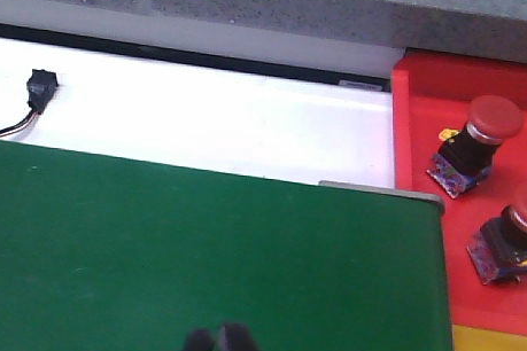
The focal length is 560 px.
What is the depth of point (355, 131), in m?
0.481
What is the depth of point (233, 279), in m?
0.317
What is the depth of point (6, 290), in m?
0.308
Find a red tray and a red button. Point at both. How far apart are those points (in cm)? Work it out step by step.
Red tray: at (434, 86), depth ≈ 49.3 cm
Red button: at (495, 115), depth ≈ 38.8 cm
Difference across the image ≈ 4.4 cm
Depth difference = 49.3 − 38.8 = 10.5 cm
Distance = √(difference across the image² + depth difference²) = √(4.4² + 10.5²) = 11.4 cm
